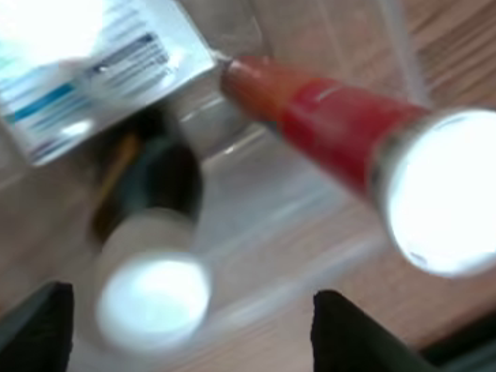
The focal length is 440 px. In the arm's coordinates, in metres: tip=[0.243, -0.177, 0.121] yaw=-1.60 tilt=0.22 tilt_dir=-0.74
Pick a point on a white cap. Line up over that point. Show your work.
White cap: pixel (151, 271)
Where the gripper would land: (177, 268)
Offset right in the image ≈ -0.007 m
Offset up in the image ≈ 0.000 m
Image right, in the arm's axes = (cos(yaw), sin(yaw)) = (cos(-1.60), sin(-1.60)) = (-0.029, -1.000)
Image up, in the arm's axes = (-sin(yaw), cos(yaw)) = (1.000, -0.029)
Move = offset right · image right + offset up · image up = -0.007 · (-0.029, -1.000) + 0.000 · (1.000, -0.029) = (0.000, 0.007) m
Target = tip + move = (0.243, -0.177) + (0.000, 0.007) = (0.243, -0.170) m
Length of the move = √(0.000² + 0.007²) = 0.007 m
Lined up before moving (within 0.02 m)? 0.007 < 0.02, so yes
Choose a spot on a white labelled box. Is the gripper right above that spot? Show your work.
White labelled box: pixel (47, 18)
Where the gripper would land: (177, 268)
Offset right in the image ≈ -0.039 m
Offset up in the image ≈ 0.060 m
Image right, in the arm's axes = (cos(yaw), sin(yaw)) = (cos(-1.60), sin(-1.60)) = (-0.029, -1.000)
Image up, in the arm's axes = (-sin(yaw), cos(yaw)) = (1.000, -0.029)
Move = offset right · image right + offset up · image up = -0.039 · (-0.029, -1.000) + 0.060 · (1.000, -0.029) = (0.061, 0.037) m
Target = tip + move = (0.243, -0.177) + (0.061, 0.037) = (0.304, -0.140) m
Length of the move = √(0.061² + 0.037²) = 0.071 m
Lined up (within 0.02 m)? 0.071 ≥ 0.02, so no
